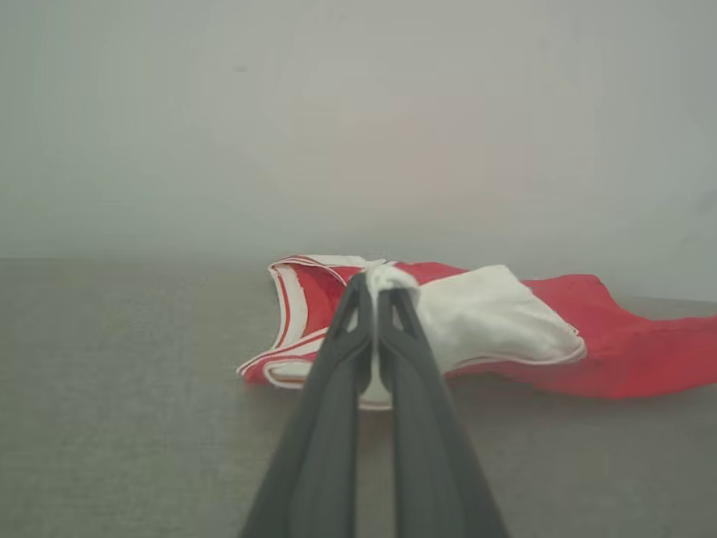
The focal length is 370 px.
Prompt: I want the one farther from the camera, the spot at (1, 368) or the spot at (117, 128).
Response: The spot at (117, 128) is more distant.

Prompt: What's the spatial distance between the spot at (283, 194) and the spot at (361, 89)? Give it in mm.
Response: Around 177 millimetres, point to point.

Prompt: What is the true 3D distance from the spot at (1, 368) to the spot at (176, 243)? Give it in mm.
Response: Estimated: 318 millimetres.

